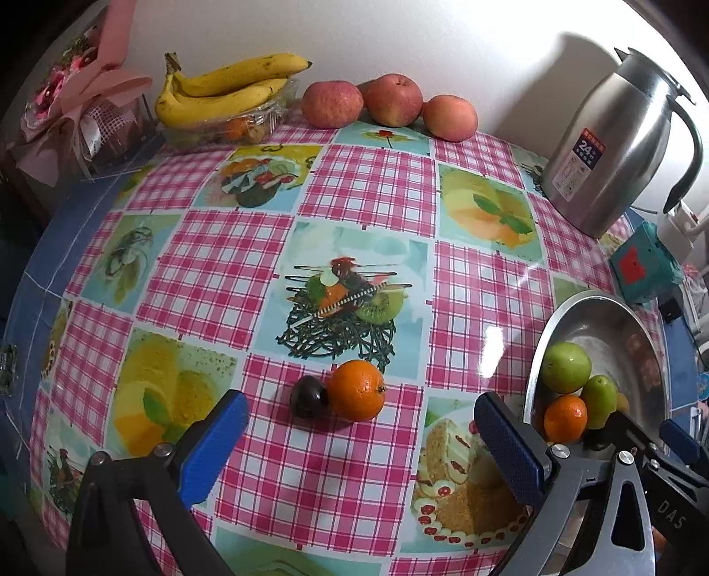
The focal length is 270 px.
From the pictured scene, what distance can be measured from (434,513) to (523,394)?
108 mm

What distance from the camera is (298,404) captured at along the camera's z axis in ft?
0.489

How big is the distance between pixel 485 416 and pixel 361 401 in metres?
0.067

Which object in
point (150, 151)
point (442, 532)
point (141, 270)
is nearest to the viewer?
point (442, 532)

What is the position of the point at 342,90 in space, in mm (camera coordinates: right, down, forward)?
(-20, -268, 247)

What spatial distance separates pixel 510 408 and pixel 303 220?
225 millimetres

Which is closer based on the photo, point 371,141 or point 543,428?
point 543,428

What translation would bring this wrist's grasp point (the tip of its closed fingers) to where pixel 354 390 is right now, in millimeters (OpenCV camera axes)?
(-2, 7, 10)

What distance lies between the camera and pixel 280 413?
0.163 meters

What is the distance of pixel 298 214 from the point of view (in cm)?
22.6

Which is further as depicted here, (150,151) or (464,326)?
(150,151)

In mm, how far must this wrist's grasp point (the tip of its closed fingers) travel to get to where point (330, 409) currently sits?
34

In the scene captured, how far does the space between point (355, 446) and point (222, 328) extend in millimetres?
125

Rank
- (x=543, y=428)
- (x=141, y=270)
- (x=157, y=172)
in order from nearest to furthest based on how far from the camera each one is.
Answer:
1. (x=543, y=428)
2. (x=141, y=270)
3. (x=157, y=172)

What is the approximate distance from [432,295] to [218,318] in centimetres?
16.3

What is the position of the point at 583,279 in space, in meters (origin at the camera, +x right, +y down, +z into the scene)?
(0.242, -0.035, 0.218)

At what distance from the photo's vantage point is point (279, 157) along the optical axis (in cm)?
25.9

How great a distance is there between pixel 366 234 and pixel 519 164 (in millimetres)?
276

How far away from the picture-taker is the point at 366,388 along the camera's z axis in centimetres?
14.2

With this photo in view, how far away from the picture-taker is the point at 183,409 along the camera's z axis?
0.514 feet

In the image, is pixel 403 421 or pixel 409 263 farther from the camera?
pixel 409 263

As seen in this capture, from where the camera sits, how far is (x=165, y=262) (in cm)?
20.3

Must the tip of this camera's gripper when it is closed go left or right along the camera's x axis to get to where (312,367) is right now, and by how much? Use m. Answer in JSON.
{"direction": "left", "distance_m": 0.031}

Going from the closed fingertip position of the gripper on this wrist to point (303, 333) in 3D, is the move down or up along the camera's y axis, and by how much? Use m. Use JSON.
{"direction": "up", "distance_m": 0.020}

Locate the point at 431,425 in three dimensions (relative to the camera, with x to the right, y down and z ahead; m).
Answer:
(0.047, 0.074, 0.164)

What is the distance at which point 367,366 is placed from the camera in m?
0.151

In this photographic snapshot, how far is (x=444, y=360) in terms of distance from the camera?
18.2 cm
